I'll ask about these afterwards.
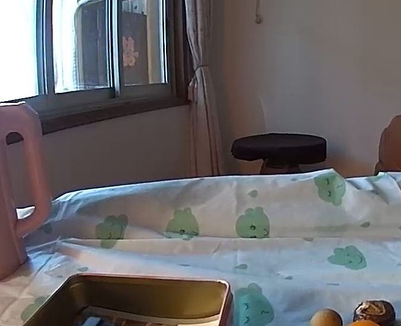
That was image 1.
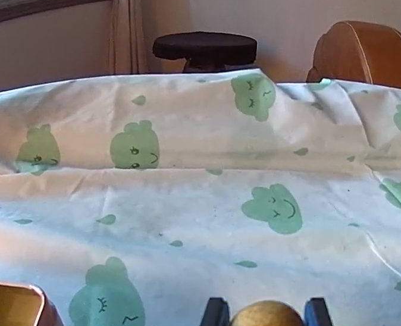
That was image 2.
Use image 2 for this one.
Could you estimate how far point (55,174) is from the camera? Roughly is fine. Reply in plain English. From where the picture was taken, point (55,174) is about 0.3 m away.
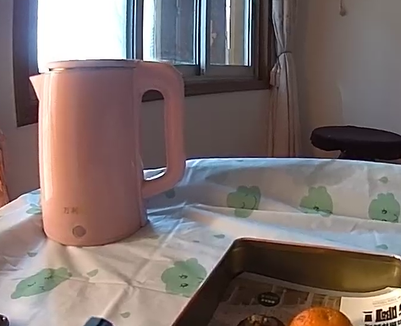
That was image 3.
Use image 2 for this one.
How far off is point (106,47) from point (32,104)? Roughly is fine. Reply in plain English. distance from point (32,104) to point (106,47) is roughly 2.0 m
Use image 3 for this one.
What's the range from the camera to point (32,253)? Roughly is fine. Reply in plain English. Relative to the camera, point (32,253) sits at a depth of 0.4 m.
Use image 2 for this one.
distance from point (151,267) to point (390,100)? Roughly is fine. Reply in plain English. Taking depth into account, point (151,267) and point (390,100) are 0.3 m apart.
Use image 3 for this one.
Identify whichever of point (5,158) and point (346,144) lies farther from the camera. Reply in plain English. Of point (5,158) and point (346,144), the one with the larger depth is point (346,144).
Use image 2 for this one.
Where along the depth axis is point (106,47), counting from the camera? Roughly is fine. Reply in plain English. Point (106,47) has a depth from the camera of 2.2 m.
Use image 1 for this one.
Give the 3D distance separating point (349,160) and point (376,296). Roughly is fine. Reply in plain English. distance from point (349,160) to point (376,296) is roughly 2.3 m
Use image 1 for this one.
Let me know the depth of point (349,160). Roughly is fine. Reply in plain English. From where the picture was taken, point (349,160) is about 2.4 m away.
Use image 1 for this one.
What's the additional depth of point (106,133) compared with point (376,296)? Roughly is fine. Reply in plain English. Along the optical axis, point (106,133) is offset behind point (376,296) by 1.4 m.
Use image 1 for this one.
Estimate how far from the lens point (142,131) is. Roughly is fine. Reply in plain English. Point (142,131) sits 2.0 m from the camera.
